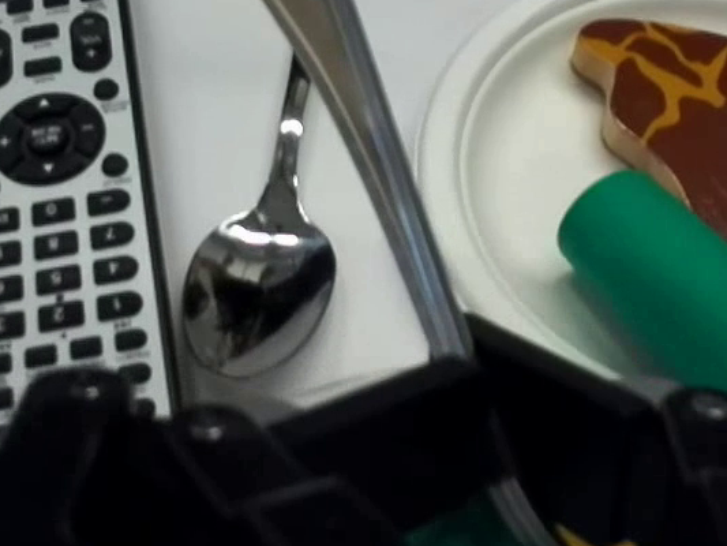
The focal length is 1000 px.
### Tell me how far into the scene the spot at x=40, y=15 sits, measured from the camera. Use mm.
roughly 270 millimetres

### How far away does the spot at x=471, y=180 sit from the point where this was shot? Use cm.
roughly 26.6 centimetres

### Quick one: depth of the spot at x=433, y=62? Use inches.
roughly 11.6 inches

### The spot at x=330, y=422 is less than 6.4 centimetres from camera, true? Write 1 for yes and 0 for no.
0

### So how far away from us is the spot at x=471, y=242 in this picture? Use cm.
roughly 24.8 centimetres

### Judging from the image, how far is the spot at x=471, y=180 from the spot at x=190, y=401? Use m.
roughly 0.093 metres

